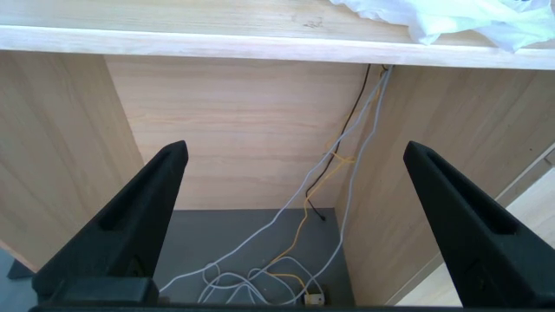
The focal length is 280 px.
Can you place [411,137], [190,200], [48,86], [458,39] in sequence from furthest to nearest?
[190,200], [411,137], [48,86], [458,39]

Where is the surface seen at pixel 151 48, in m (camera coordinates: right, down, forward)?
(-0.105, -0.100, 0.246)

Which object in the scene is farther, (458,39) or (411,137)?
(411,137)

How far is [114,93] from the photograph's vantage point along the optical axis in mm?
766

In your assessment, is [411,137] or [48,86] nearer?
[48,86]

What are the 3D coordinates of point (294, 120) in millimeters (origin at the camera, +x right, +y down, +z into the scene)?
(65, -134, 883)

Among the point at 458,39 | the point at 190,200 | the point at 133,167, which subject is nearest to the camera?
the point at 458,39

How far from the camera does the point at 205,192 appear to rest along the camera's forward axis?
3.653 feet

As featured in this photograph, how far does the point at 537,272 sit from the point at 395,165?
70.4 centimetres

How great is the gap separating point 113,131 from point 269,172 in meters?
0.52

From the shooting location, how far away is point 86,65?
636 millimetres

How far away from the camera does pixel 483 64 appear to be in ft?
0.83

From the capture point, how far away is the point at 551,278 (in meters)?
0.07

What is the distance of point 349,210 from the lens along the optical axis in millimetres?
1049

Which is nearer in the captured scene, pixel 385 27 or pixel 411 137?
pixel 385 27

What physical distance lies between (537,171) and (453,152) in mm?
154

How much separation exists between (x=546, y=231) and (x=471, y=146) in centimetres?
19.3

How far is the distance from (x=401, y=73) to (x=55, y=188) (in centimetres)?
79.2

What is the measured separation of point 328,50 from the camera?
24.5 cm

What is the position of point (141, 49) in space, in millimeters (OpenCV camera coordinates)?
(-114, -99, 248)

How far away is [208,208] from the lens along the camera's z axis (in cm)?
118.8

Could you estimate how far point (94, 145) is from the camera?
2.207 ft

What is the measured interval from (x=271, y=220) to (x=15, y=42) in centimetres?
100.2
